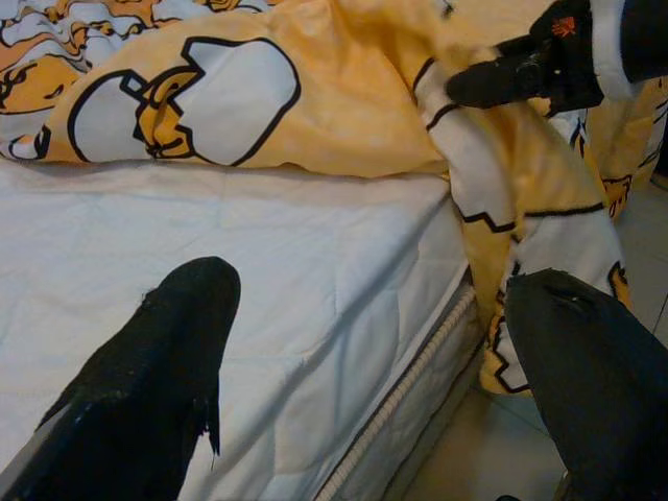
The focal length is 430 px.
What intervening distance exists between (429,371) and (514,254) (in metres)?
0.129

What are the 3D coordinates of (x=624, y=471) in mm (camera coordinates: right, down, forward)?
(42, 32, 62)

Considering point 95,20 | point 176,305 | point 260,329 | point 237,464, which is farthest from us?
point 95,20

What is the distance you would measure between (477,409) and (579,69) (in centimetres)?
74.7

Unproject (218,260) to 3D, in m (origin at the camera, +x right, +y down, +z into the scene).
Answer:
(-0.027, 0.002, 0.097)

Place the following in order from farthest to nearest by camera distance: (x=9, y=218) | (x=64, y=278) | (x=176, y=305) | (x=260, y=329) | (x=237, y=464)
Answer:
(x=9, y=218), (x=64, y=278), (x=260, y=329), (x=237, y=464), (x=176, y=305)

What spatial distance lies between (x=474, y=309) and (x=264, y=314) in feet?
0.720

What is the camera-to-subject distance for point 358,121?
35.1 cm

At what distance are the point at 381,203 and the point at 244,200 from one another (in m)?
0.116

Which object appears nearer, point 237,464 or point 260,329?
point 237,464

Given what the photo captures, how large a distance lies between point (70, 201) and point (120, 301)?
0.434 feet

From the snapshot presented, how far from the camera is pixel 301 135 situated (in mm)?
343

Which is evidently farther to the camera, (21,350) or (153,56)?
(153,56)

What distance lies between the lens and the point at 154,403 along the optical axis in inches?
2.47

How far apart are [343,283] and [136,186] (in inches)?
8.56

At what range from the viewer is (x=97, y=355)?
0.065 m

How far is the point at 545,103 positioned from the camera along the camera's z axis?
12.63 inches

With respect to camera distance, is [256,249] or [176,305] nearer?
[176,305]

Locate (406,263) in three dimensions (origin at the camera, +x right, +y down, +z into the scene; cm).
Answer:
(5.4, 0.8, 34.4)

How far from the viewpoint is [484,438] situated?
2.697 feet

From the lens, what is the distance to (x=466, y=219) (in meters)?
0.361

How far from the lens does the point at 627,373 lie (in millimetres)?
64

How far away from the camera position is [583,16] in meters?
0.234
